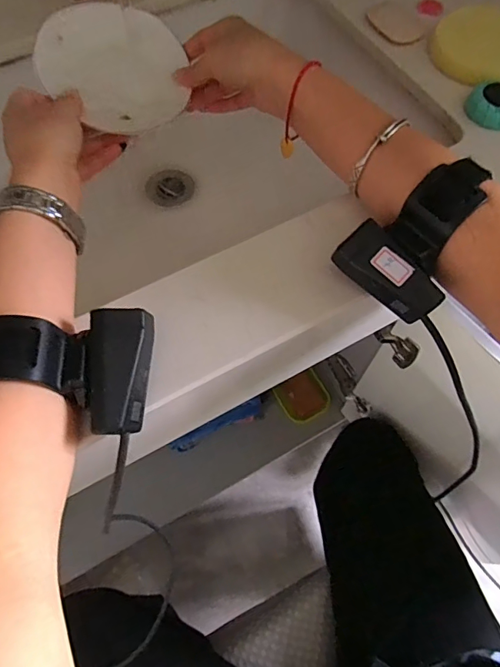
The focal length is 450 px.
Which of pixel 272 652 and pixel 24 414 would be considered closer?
pixel 24 414

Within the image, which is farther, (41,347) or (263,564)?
(263,564)

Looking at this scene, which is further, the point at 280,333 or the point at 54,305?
the point at 280,333

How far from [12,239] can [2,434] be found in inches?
4.44

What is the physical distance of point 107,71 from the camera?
1.283 ft

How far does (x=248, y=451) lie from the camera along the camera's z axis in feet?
2.681

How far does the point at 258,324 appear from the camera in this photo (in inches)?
11.97

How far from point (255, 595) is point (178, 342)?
2.910 feet

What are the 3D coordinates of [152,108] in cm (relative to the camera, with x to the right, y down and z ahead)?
(-8.3, -19.3, 39.1)

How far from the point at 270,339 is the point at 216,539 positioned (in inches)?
33.98

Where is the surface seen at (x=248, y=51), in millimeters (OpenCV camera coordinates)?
(0, -207, 331)

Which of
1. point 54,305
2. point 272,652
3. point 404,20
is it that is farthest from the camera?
point 272,652

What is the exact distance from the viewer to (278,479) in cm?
106.6

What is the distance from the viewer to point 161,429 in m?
0.349

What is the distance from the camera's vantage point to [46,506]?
0.228 metres

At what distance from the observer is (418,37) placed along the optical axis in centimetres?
41.5

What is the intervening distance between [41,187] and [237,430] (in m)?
0.602

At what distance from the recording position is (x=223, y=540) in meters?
1.025

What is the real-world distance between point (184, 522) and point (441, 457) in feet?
2.125

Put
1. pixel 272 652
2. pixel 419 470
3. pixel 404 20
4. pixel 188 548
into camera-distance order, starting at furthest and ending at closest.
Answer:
pixel 188 548 → pixel 419 470 → pixel 272 652 → pixel 404 20

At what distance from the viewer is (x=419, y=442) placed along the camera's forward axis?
24.60 inches

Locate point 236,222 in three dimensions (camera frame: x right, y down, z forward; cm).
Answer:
(-1.7, -14.5, 58.7)

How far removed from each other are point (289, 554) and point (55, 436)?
35.96 inches
